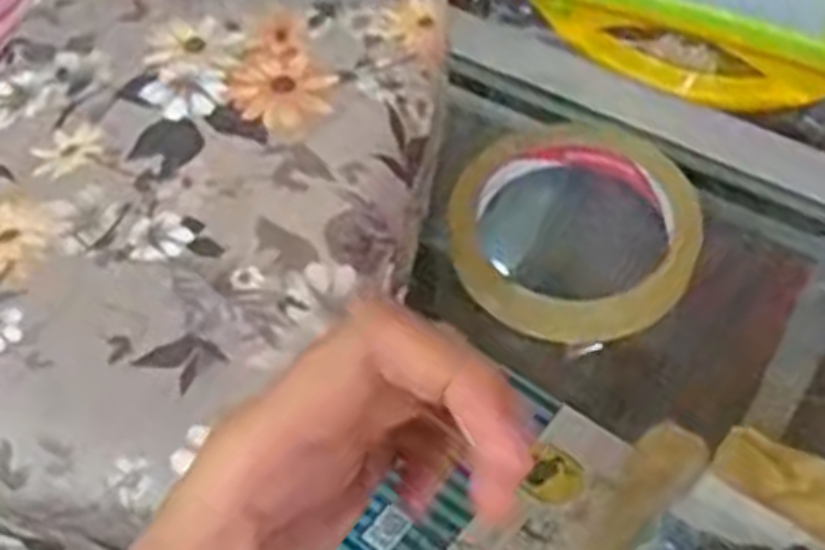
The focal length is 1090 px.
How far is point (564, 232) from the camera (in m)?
0.413
